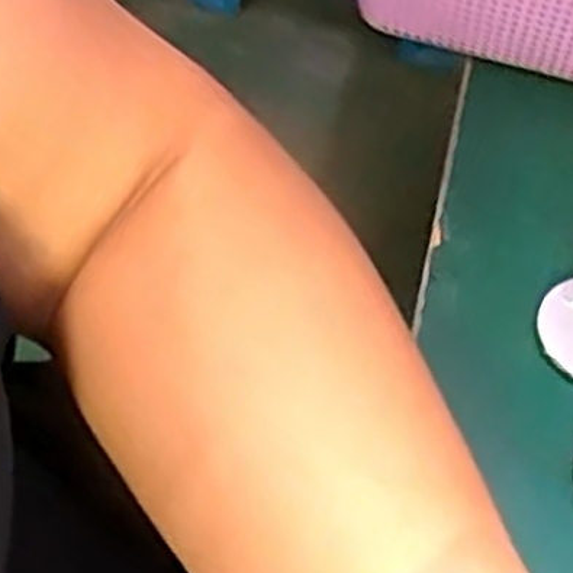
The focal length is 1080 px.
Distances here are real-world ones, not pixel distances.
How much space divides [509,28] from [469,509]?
0.626 ft

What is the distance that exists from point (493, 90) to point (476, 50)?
1.8 centimetres

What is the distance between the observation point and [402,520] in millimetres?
246

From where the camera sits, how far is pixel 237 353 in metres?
0.270

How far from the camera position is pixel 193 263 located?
0.279 metres

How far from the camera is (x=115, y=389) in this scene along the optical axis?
295 mm

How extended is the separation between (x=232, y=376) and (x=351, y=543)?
5.1cm

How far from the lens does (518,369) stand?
13.08 inches

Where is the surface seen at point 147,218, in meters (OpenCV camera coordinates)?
(-0.036, -0.018, 0.288)

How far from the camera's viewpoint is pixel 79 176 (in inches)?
10.93

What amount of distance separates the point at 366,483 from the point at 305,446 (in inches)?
0.69

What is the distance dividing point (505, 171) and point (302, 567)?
18.1 cm

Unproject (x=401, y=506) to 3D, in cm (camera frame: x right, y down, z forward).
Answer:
(2.6, 5.0, 24.7)

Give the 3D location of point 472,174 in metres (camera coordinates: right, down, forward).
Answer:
(0.066, -0.040, 0.377)

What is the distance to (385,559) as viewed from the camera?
24.2cm

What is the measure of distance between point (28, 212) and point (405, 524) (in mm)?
119

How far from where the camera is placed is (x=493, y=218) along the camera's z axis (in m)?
0.362

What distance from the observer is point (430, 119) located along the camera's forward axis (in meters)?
1.372
